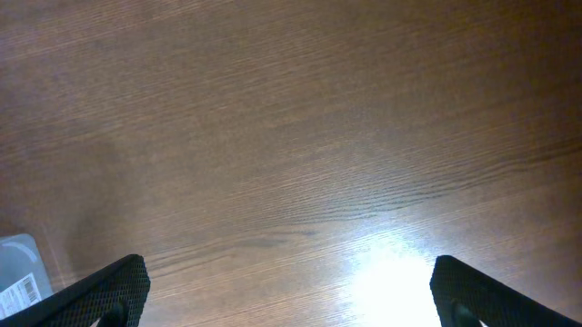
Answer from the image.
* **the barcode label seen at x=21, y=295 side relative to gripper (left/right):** left
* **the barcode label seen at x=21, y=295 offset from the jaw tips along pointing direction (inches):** 5.5
